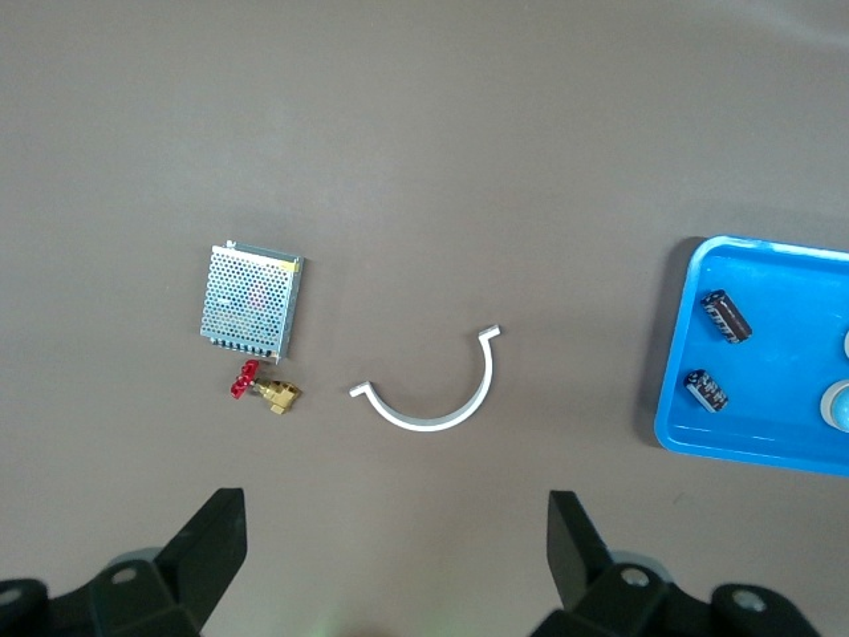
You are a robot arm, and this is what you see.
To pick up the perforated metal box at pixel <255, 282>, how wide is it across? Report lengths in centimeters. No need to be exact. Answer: 11 centimeters
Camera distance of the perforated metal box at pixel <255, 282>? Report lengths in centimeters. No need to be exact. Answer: 60 centimeters
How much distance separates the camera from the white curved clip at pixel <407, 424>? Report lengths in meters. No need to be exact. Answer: 0.64 meters
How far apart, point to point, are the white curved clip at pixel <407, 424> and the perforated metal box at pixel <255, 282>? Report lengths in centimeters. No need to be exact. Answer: 25 centimeters
